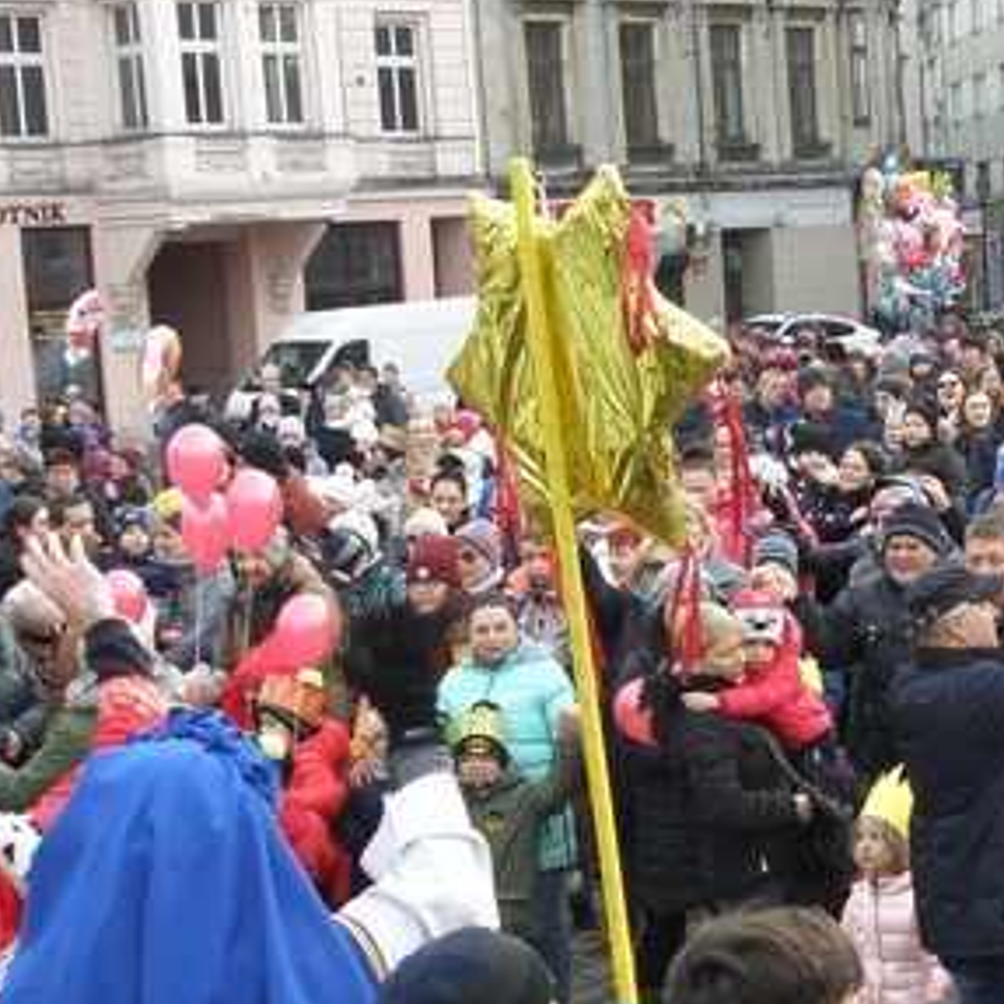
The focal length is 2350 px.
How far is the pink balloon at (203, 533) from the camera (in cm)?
918.8
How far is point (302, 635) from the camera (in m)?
7.391
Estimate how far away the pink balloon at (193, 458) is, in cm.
1055.5
